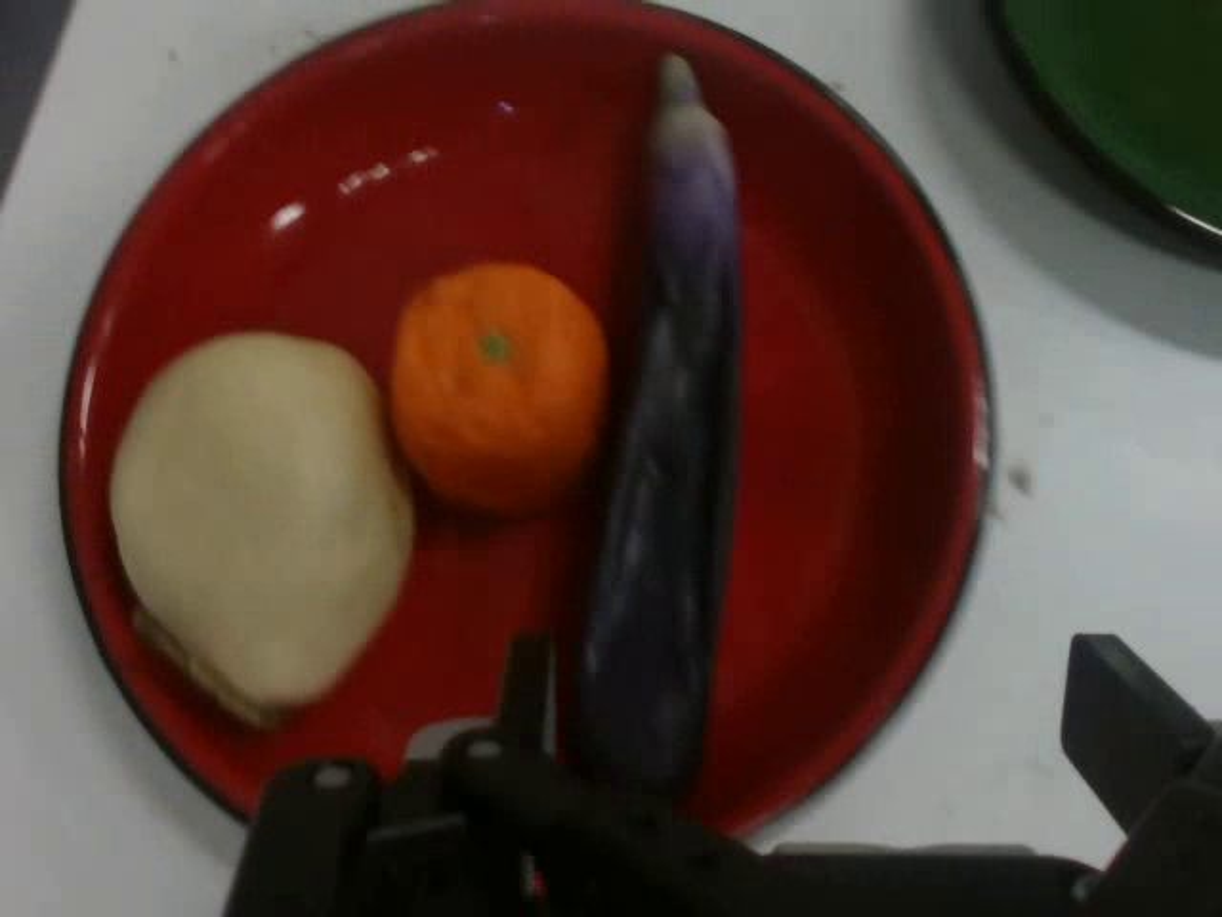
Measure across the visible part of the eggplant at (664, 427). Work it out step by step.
True size ≈ 3.2 cm
Opposite edges: (619, 421), (736, 438)
Apparent size = √((736 - 619)² + (438 - 421)²) = 118 px
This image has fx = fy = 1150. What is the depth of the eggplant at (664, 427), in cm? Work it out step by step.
Distance from the camera = focal length · true size / apparent size = 1150 · 3.2 / 118 = 31.2 cm
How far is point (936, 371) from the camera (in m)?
0.311
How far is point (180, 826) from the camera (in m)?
0.316
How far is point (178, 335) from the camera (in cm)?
33.2
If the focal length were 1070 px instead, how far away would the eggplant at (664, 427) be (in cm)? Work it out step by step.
Distance from the camera = focal length · true size / apparent size = 1070 · 3.2 / 118 = 29.0 cm
